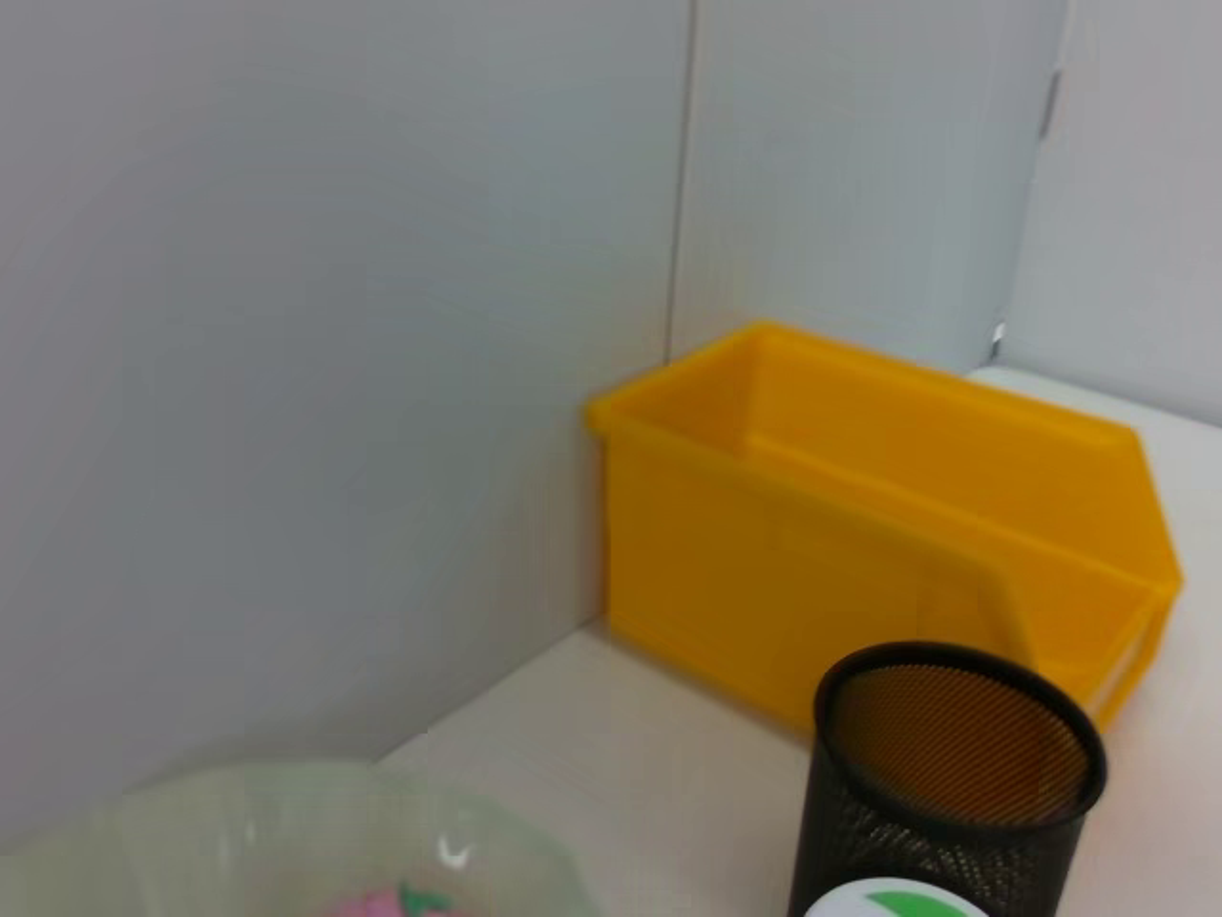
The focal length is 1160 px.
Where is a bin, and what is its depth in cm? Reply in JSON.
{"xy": [816, 497], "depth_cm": 43.4}
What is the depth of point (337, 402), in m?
0.389
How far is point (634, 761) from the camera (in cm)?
47.5
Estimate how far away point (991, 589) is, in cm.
39.6
